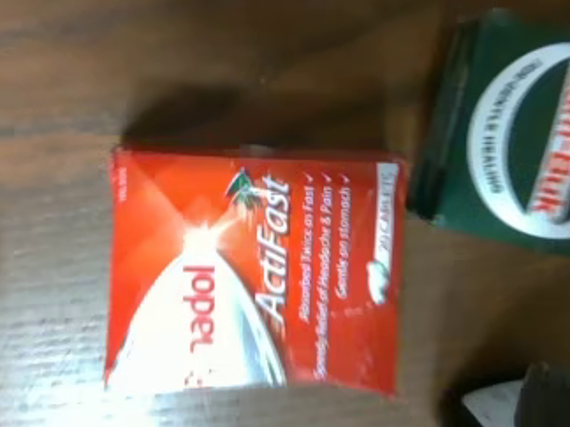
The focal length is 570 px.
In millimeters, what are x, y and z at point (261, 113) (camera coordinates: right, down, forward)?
(-8, -33, 184)

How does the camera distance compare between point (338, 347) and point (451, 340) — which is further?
point (451, 340)

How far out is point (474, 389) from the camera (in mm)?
207

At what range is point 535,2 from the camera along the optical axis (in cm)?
18.8

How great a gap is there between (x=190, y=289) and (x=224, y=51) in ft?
0.250

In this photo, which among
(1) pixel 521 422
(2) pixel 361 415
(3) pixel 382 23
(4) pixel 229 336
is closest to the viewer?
(1) pixel 521 422

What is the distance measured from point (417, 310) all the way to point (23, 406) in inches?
5.52

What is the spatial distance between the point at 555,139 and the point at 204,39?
108 millimetres

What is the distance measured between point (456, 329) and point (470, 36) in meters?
0.098

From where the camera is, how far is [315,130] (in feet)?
0.614

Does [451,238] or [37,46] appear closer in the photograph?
[37,46]

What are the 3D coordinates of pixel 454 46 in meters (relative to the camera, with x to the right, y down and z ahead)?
(0.052, -0.052, 0.179)

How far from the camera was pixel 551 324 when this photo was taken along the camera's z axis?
8.12 inches

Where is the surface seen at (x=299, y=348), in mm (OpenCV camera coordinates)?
(4, 39, 165)

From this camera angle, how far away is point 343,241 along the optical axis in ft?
0.535

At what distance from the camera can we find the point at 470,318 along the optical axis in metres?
0.203

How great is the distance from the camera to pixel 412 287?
199 millimetres

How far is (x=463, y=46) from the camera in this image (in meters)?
0.173

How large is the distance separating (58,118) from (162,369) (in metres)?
0.086

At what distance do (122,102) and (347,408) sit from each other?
13.0cm

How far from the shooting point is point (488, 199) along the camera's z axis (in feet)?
0.552

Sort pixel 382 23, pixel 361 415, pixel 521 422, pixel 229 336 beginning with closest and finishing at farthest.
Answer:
pixel 521 422
pixel 229 336
pixel 382 23
pixel 361 415

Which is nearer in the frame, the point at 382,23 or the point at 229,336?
the point at 229,336
